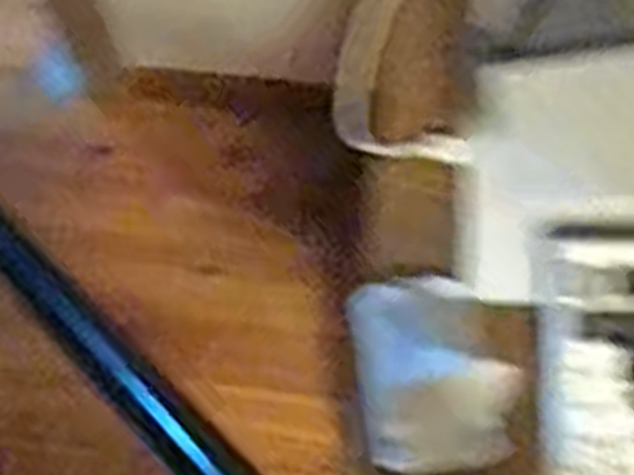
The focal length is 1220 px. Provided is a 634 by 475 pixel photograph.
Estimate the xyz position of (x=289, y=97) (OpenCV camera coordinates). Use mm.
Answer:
(-34, -170, 1476)

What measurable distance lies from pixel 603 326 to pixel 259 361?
886 mm

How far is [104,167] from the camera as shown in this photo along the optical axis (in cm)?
153.2

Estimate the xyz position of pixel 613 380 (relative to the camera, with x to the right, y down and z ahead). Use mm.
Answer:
(168, 81, 691)

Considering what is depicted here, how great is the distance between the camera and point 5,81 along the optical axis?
1591 millimetres

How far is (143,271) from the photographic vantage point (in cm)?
156.3

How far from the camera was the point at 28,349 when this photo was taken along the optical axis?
1.648 m

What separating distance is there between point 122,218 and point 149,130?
11.9cm

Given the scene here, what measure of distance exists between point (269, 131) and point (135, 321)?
1.023ft

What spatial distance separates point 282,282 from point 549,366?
0.849 meters

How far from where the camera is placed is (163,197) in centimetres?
153.5

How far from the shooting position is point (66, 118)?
155.9 centimetres

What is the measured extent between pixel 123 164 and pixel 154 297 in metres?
0.175

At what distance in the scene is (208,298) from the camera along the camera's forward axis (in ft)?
5.092

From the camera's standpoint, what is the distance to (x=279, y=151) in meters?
1.499

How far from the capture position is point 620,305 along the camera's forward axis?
0.694 meters

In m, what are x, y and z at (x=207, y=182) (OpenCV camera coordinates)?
(-0.137, -0.069, 1.522)

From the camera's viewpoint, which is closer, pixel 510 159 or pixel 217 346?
pixel 510 159

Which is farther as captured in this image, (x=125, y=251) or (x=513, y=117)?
(x=125, y=251)

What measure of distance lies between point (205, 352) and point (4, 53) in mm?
471
